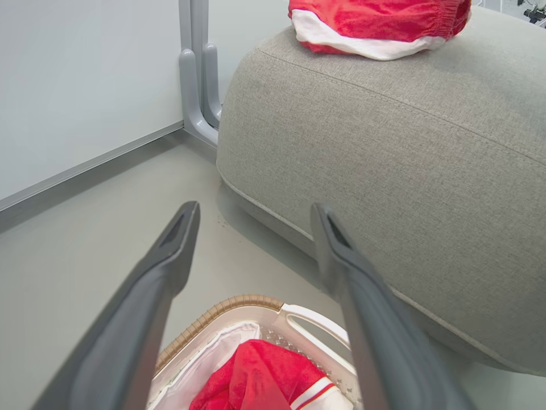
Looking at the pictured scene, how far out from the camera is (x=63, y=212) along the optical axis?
1.689 feet

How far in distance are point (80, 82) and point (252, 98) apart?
0.32 meters

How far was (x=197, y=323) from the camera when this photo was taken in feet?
0.93

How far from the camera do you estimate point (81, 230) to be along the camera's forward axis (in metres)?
0.49

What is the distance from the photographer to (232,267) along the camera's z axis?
0.50 meters

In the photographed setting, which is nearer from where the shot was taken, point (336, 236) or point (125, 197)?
point (336, 236)

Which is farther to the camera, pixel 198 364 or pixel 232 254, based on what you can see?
pixel 232 254

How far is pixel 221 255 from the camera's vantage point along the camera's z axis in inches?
20.39

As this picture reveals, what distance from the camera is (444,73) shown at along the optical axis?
32.0 centimetres

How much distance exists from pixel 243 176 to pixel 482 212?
11.98 inches

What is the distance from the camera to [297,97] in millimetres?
345

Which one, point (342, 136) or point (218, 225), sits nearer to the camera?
point (342, 136)

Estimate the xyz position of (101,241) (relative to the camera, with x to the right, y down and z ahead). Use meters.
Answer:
(-0.323, 0.069, 0.487)

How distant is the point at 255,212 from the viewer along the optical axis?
1.566 feet

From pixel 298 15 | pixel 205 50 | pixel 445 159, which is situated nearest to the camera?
pixel 445 159

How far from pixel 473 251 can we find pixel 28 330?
594mm

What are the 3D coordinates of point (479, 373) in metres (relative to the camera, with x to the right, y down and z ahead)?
(0.339, 0.275, 0.446)

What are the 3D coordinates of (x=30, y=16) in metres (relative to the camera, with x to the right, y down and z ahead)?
(-0.340, -0.267, 0.345)

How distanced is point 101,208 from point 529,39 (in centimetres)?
81.4

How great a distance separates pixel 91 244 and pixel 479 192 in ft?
1.91

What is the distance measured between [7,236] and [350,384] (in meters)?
0.62

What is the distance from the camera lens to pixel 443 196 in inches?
11.55

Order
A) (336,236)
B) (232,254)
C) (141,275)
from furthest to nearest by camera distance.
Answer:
1. (232,254)
2. (336,236)
3. (141,275)
